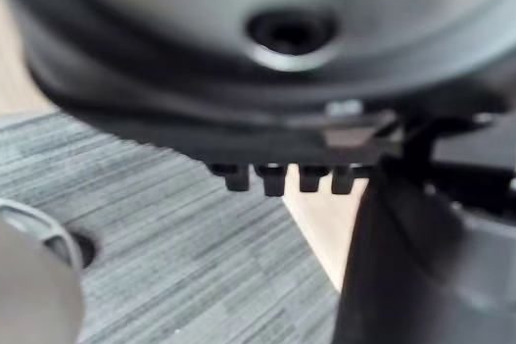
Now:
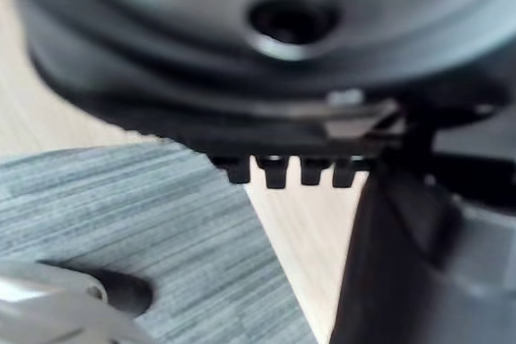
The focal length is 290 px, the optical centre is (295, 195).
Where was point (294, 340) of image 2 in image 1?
[307, 275]
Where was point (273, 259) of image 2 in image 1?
[281, 205]
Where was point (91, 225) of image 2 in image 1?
[106, 180]
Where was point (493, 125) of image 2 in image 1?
moved
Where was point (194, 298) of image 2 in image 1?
[211, 242]
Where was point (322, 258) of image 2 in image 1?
[326, 199]
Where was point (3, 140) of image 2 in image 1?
[12, 95]
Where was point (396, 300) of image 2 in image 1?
on the gripper
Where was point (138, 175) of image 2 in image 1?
hidden
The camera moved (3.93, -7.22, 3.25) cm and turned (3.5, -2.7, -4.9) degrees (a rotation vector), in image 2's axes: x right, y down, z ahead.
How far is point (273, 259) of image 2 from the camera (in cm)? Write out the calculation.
Match in image 1: (281, 205)
Lens distortion: small
With the camera's turn undone = (281, 205) rotated by (-3.5, 2.7, 4.9) degrees = (293, 222)
Parallax in y = 222 − 259 = -37 px
Pixels from centre = 222 − 195 = 27 px
Depth = (focal length × move down − pixels from centre × move ahead) ÷ parallax = (290 × (-7.22) − 27 × 3.25) ÷ (-37) = (-2093.8 − 87.75) ÷ (-37) = -2181.55 ÷ (-37) = 59.0 cm
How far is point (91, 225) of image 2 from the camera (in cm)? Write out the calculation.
Match in image 1: (106, 180)
Lens distortion: small
With the camera's turn undone = (106, 180) rotated by (-3.5, 2.7, 4.9) degrees = (127, 183)
Parallax in y = 183 − 225 = -42 px
Pixels from centre = 183 − 195 = -12 px
Depth = (focal length × move down − pixels from centre × move ahead) ÷ parallax = (290 × (-7.22) − (-12) × 3.25) ÷ (-42) = (-2093.8 − (-39)) ÷ (-42) = -2054.8 ÷ (-42) = 48.9 cm
